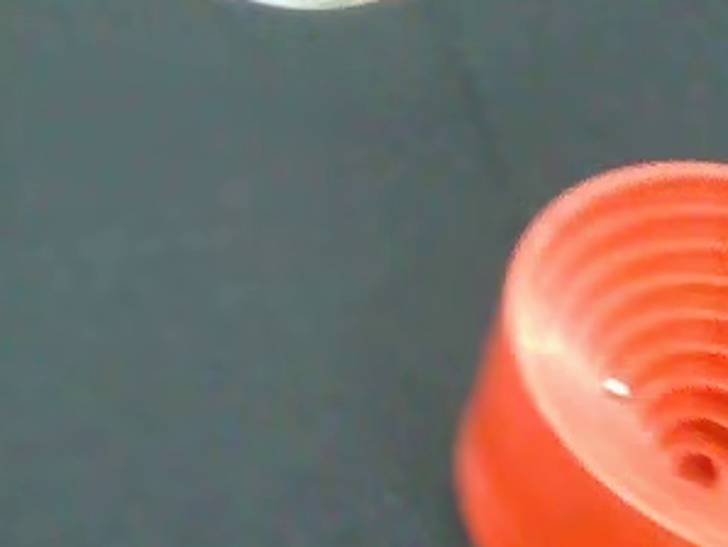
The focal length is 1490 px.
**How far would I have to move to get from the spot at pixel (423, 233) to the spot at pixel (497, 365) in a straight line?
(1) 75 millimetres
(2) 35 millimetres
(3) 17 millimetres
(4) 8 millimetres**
(1)

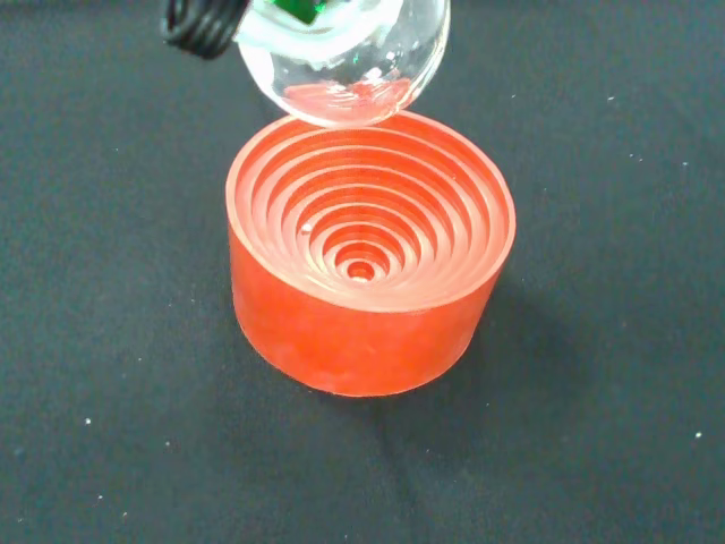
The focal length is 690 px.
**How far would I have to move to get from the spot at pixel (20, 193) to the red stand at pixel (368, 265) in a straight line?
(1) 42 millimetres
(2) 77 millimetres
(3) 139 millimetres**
(3)

